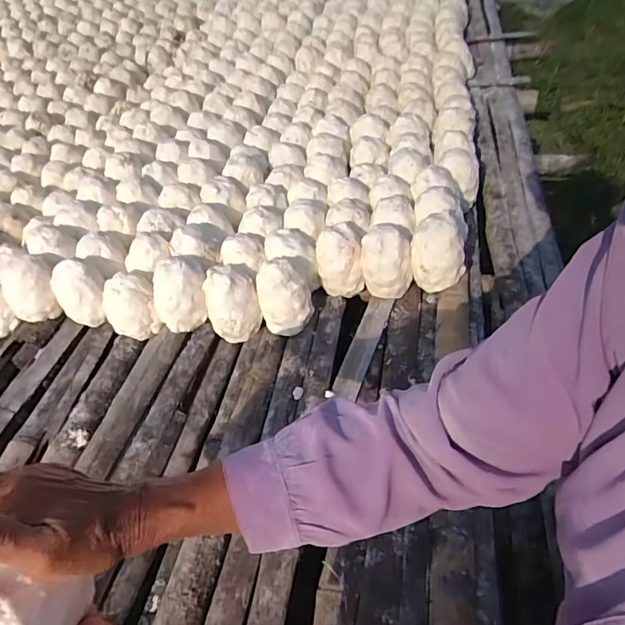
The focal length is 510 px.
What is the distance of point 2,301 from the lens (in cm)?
75.8

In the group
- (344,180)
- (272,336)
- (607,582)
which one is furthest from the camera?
(344,180)

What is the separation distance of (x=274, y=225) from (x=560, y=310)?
23.17 inches

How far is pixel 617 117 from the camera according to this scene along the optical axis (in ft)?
6.635

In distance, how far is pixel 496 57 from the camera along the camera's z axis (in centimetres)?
131.4

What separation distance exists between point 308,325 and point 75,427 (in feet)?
1.151

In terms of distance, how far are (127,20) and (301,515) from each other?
1583 millimetres

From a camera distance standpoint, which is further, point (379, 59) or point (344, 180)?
point (379, 59)

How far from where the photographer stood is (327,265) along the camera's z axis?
77.2cm

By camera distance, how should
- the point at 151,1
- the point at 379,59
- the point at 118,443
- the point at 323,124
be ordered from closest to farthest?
the point at 118,443 → the point at 323,124 → the point at 379,59 → the point at 151,1

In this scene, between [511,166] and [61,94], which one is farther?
[61,94]

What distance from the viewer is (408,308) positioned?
78.0cm

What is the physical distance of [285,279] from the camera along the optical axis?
72.9 centimetres

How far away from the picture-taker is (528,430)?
30.3cm

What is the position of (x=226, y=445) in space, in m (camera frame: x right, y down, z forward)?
(-0.109, 0.169, 0.644)

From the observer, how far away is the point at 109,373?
2.411 ft

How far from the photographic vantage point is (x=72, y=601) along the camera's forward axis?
0.351 m

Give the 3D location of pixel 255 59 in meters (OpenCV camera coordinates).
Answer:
(-0.140, -0.619, 1.240)

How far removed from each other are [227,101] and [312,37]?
0.374 m

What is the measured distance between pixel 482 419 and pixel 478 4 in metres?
1.570

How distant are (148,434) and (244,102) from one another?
0.765m

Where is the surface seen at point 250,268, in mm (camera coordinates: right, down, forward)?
(-95, -68, 781)

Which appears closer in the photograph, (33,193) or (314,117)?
(33,193)
